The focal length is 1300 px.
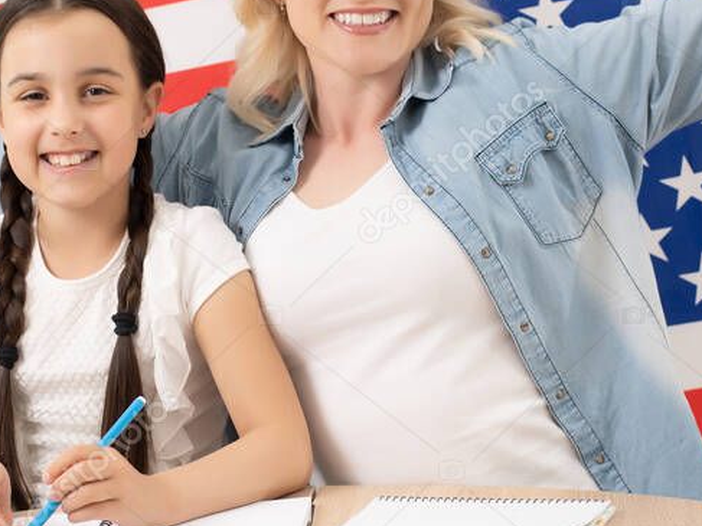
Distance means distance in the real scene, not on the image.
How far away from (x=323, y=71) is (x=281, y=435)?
1.78 feet

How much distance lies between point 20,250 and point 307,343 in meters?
0.36

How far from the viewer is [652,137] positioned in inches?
65.7

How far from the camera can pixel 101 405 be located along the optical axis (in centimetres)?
148

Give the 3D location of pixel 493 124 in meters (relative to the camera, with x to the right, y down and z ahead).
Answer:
(0.18, -0.17, 1.62)

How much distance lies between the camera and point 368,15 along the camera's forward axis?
5.26 ft

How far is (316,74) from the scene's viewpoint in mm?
1719

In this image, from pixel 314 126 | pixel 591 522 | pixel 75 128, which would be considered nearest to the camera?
pixel 591 522

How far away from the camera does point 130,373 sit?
1456mm

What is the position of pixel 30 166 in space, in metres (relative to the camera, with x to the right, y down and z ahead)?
(-0.36, -0.11, 1.48)

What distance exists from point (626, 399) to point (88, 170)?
2.31ft

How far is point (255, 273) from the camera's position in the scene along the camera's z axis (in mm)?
1595

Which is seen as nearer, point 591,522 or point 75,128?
point 591,522

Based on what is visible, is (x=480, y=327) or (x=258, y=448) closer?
(x=258, y=448)

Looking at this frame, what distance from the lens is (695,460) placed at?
5.27 feet

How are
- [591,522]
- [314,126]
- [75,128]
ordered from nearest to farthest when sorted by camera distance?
[591,522], [75,128], [314,126]

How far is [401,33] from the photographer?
5.32ft

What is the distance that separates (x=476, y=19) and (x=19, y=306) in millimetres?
706

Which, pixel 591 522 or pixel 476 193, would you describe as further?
pixel 476 193

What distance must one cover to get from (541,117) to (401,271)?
0.27m

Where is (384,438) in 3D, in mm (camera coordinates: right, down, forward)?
(39, 208, 1543)

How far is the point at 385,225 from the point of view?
1.58 metres

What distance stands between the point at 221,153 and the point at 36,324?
36cm
